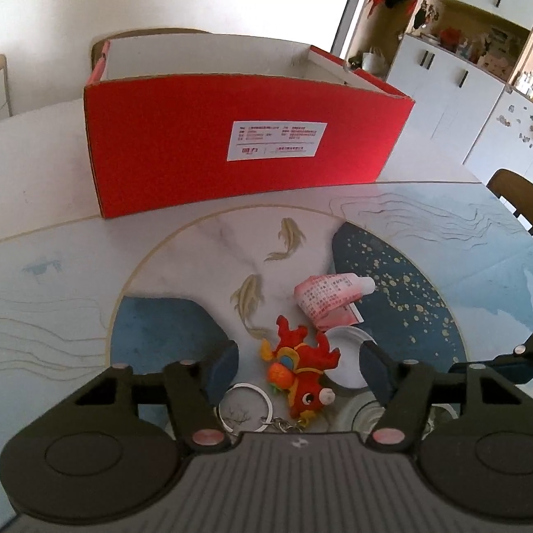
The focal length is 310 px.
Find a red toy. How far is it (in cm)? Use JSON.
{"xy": [298, 367], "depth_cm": 14.7}
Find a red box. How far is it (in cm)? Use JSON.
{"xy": [159, 128], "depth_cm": 16.4}
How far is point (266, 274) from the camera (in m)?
0.205
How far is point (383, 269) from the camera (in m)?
0.237
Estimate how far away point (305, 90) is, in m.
0.188
